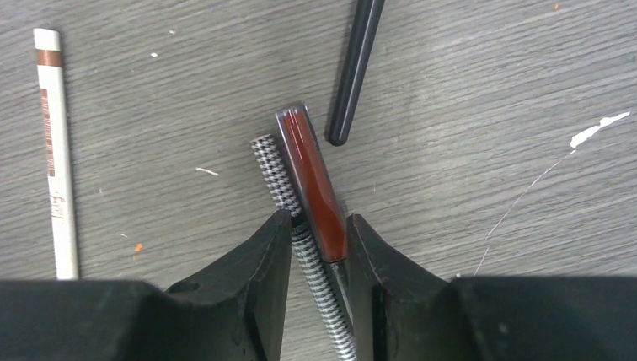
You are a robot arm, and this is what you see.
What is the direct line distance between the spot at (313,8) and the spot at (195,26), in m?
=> 0.047
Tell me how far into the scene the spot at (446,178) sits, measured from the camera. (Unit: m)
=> 0.158
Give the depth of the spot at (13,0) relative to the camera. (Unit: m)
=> 0.141
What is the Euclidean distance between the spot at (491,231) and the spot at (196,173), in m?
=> 0.133
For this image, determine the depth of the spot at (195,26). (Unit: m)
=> 0.144
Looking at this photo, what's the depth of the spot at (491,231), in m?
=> 0.163
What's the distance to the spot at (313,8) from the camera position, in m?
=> 0.142
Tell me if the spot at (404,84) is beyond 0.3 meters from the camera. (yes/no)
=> No
